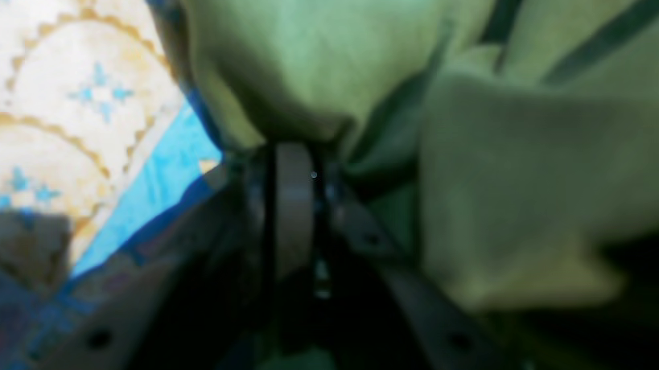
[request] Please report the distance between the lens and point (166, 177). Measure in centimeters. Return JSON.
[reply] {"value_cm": 10.1}
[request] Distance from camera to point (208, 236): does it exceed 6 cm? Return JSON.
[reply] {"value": true}
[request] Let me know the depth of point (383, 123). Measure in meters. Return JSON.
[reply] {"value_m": 0.114}
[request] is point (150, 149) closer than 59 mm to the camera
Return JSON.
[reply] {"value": false}
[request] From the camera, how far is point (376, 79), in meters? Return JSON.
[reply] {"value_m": 0.113}
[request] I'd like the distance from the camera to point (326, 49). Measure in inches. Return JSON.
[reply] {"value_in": 4.2}
